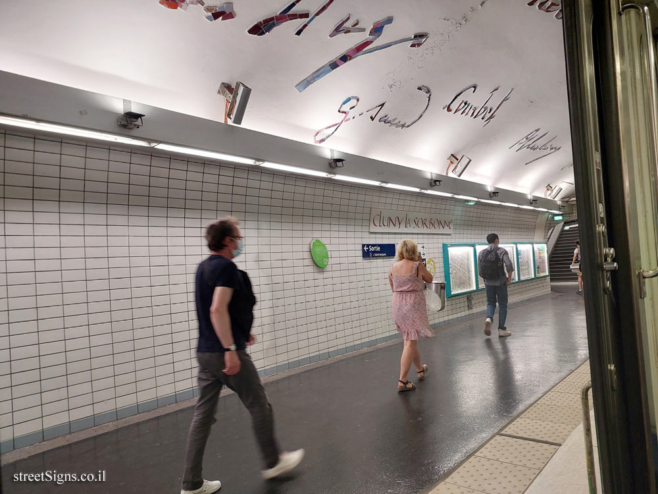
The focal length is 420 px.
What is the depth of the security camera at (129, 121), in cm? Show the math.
Endpoints: (117, 120), (143, 120)
Real size ~ 23.5 cm
Size in pixels = 143 - 117 = 26 px
Distance = focal length * real size / size in pixels = 420 * 23.5 / 26 = 379.6 cm
